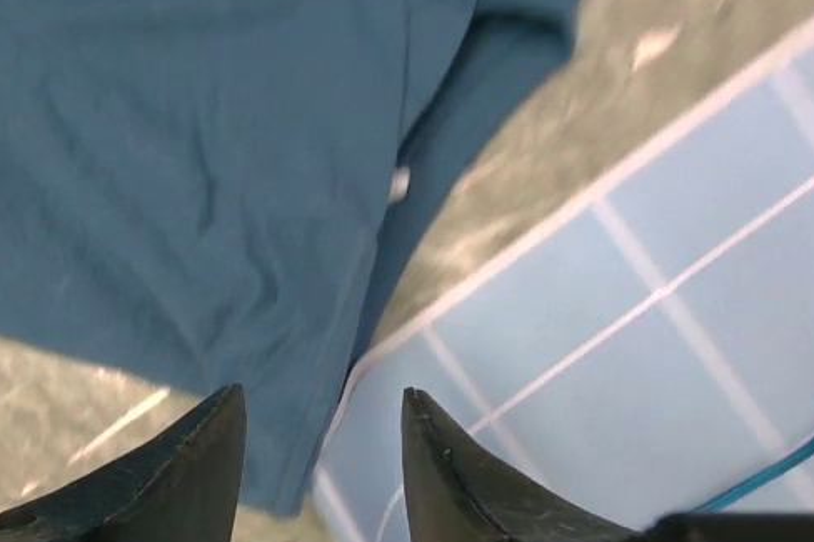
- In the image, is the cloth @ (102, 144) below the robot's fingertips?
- no
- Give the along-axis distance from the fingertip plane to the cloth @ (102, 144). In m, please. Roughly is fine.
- approx. 0.14 m
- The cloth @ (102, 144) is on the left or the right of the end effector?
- left
